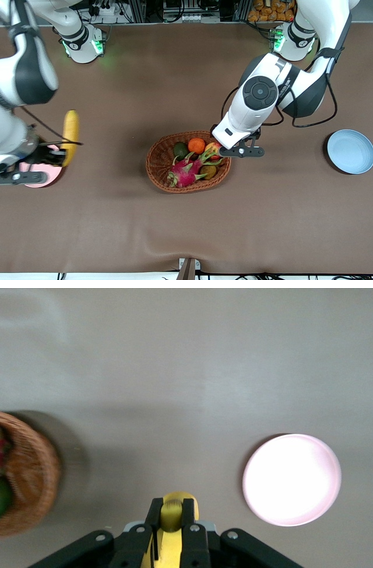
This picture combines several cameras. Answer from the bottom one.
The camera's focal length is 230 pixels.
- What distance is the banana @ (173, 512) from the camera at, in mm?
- 155 millimeters or so.
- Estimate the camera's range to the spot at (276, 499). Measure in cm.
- I'd estimate 47.4 centimeters.
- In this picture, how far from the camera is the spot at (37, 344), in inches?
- Looks like 17.4 inches.
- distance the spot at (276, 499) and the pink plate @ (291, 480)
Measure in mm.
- Around 52 millimeters, point to point.
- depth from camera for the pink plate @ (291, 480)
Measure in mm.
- Maybe 470 millimeters.
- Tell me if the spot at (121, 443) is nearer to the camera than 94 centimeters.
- yes
